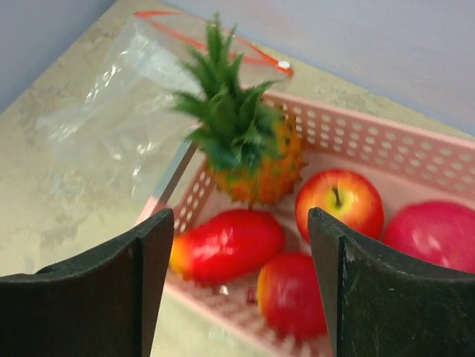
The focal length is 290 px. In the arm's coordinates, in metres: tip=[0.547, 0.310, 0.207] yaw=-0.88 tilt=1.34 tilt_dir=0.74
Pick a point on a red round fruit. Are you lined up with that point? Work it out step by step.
Red round fruit: pixel (342, 193)
Going straight down, the gripper lands at: (271, 258)
Error right in the image ~ 0.065 m
Error up in the image ~ 0.047 m
Image right, in the arm's axes = (cos(yaw), sin(yaw)) = (cos(-0.88), sin(-0.88)) = (0.637, -0.771)
Image up, in the arm's axes = (-sin(yaw), cos(yaw)) = (0.771, 0.637)
Move = error right * image right + error up * image up = 0.065 * (0.637, -0.771) + 0.047 * (0.771, 0.637) = (0.078, -0.020) m
Target = tip + move = (0.547, 0.310) + (0.078, -0.020) = (0.625, 0.290) m
Distance to move = sqrt(0.078**2 + (-0.020)**2) = 0.081 m
Lined up (within 0.02 m)? 0.081 >= 0.02, so no
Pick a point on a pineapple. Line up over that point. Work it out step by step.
Pineapple: pixel (251, 145)
Going straight down, the gripper lands at: (271, 258)
Error right in the image ~ -0.003 m
Error up in the image ~ 0.074 m
Image right, in the arm's axes = (cos(yaw), sin(yaw)) = (cos(-0.88), sin(-0.88)) = (0.637, -0.771)
Image up, in the arm's axes = (-sin(yaw), cos(yaw)) = (0.771, 0.637)
Move = error right * image right + error up * image up = -0.003 * (0.637, -0.771) + 0.074 * (0.771, 0.637) = (0.055, 0.049) m
Target = tip + move = (0.547, 0.310) + (0.055, 0.049) = (0.602, 0.359) m
Distance to move = sqrt(0.055**2 + 0.049**2) = 0.074 m
Lined up to begin with (within 0.02 m)? 0.074 >= 0.02, so no
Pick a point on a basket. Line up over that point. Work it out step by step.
Basket: pixel (413, 163)
Going straight down, the gripper lands at: (271, 258)
Error right in the image ~ 0.139 m
Error up in the image ~ 0.084 m
Image right, in the arm's axes = (cos(yaw), sin(yaw)) = (cos(-0.88), sin(-0.88)) = (0.637, -0.771)
Image up, in the arm's axes = (-sin(yaw), cos(yaw)) = (0.771, 0.637)
Move = error right * image right + error up * image up = 0.139 * (0.637, -0.771) + 0.084 * (0.771, 0.637) = (0.153, -0.054) m
Target = tip + move = (0.547, 0.310) + (0.153, -0.054) = (0.700, 0.256) m
Distance to move = sqrt(0.153**2 + (-0.054)**2) = 0.162 m
Lined up to begin with (within 0.02 m)? 0.162 >= 0.02, so no
